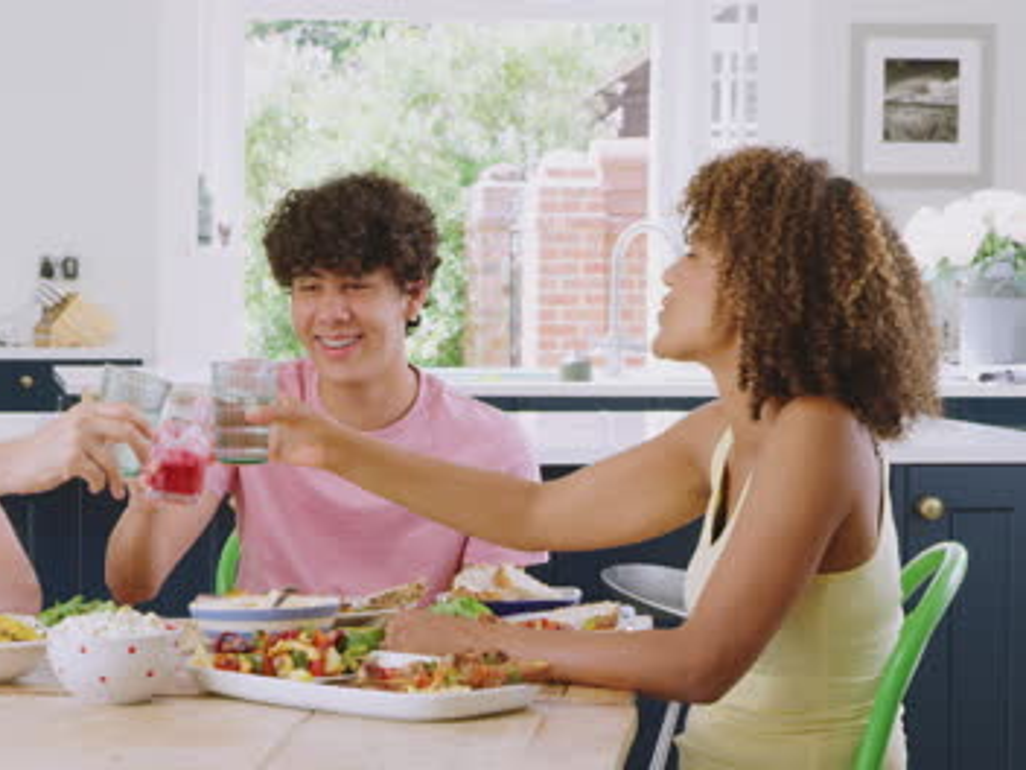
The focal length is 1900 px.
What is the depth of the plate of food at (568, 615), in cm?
202.5
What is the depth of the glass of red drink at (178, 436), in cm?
182.3
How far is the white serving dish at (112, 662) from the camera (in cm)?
176.4
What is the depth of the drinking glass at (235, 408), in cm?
193.2
